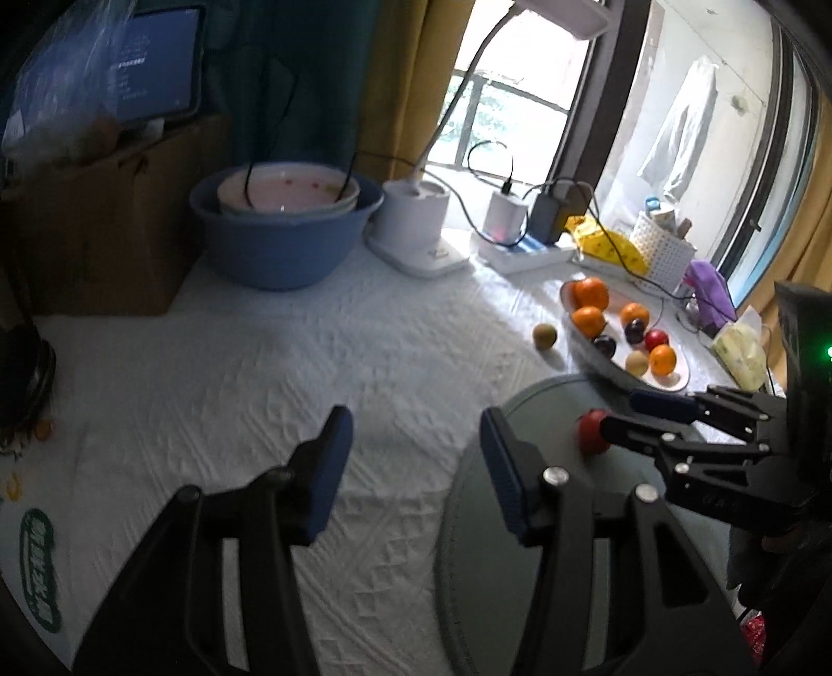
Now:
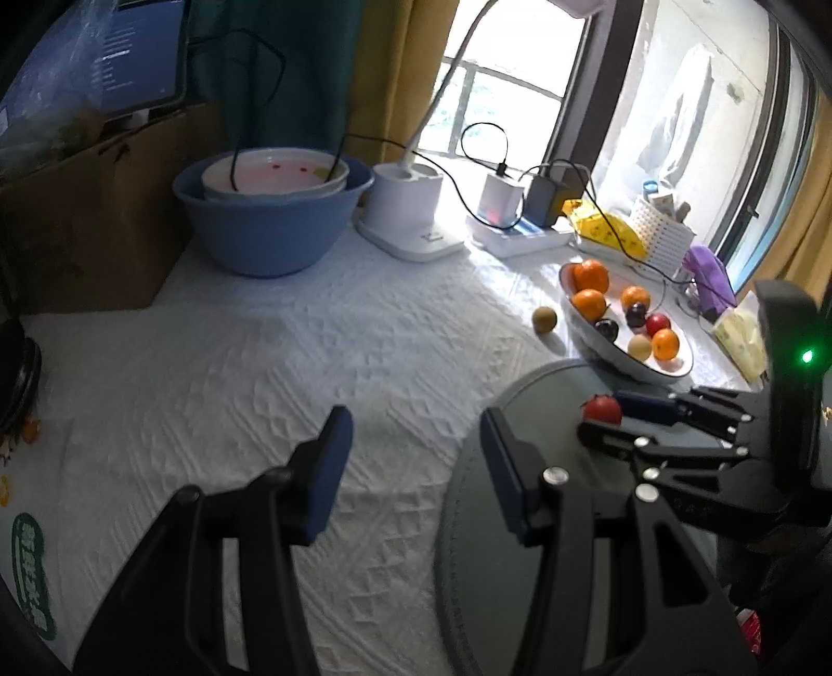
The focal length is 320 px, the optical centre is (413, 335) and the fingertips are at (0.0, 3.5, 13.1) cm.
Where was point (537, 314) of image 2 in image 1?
[538, 331]
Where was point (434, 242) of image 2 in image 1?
[440, 259]
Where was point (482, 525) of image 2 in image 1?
[481, 528]
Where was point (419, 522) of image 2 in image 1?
[421, 525]
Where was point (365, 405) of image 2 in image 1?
[372, 415]
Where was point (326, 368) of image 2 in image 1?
[336, 379]
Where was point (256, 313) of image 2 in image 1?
[268, 325]
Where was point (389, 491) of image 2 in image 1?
[394, 495]
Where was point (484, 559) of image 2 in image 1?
[481, 560]
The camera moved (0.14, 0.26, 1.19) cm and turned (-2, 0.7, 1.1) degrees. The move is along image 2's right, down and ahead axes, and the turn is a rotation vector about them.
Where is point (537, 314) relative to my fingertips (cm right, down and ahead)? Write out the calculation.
Match in image 1: (538, 331)
Lens distortion: small
Corrected for the turn = (538, 331) rotated by (2, -0.7, -1.1) degrees = (533, 318)
Parallax in x = 533 − 537 = -4 px, too small to triangulate
Estimated depth ≈ 25.7 cm
Right of the camera ≈ 10.6 cm
Down from the camera ≈ -1.8 cm
Offset = (right, down, depth) − fingertips = (10.6, -1.8, 25.7) − (0.0, 3.5, 13.1) = (10.6, -5.3, 12.6) cm
Between the fingers? no
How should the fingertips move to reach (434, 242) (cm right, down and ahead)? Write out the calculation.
Match in image 1: (440, 259)
Lens distortion: small
Corrected for the turn = (440, 259) rotated by (2, -0.7, -1.1) degrees = (435, 247)
Parallax in y = 247 − 242 = 5 px, too small to triangulate
Estimated depth ≈ 31.8 cm
Right of the camera ≈ 2.3 cm
Down from the camera ≈ -9.6 cm
Offset = (right, down, depth) − fingertips = (2.3, -9.6, 31.8) − (0.0, 3.5, 13.1) = (2.3, -13.1, 18.7) cm
Between the fingers? no
